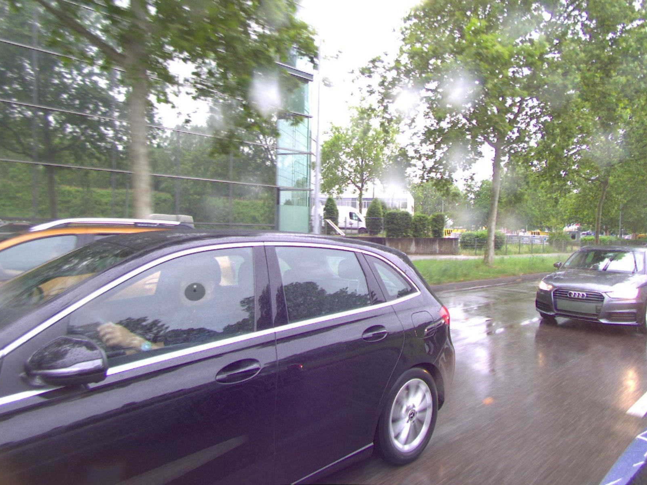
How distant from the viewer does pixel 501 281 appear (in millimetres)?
14000

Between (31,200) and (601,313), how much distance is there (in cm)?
1723

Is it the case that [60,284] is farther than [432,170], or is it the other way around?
[432,170]

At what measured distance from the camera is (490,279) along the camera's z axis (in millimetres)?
13669

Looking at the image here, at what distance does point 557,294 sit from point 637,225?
71.0 m

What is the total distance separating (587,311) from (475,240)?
29254 millimetres

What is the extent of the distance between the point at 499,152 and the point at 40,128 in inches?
699

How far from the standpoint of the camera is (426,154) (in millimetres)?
18836

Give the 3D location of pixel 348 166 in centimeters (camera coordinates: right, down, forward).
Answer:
(289, -828, 4505)

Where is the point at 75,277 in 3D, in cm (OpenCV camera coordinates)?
(-163, 22, 266)

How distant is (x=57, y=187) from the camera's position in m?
15.0

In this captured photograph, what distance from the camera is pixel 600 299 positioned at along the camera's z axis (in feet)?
21.5

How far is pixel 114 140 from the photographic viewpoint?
24671 millimetres

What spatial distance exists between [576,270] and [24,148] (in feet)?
56.0

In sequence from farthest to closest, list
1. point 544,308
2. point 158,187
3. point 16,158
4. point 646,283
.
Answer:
point 158,187 > point 16,158 > point 544,308 > point 646,283

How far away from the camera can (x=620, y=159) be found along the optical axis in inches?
947

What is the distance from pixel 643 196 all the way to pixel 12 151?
151 feet

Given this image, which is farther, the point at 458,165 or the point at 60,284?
the point at 458,165

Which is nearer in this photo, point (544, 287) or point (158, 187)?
point (544, 287)

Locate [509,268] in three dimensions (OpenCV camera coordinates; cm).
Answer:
(813, 108, 1743)

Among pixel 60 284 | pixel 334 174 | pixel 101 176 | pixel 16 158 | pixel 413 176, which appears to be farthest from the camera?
pixel 334 174

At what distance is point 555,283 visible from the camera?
718 cm

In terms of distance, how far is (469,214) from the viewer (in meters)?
48.8
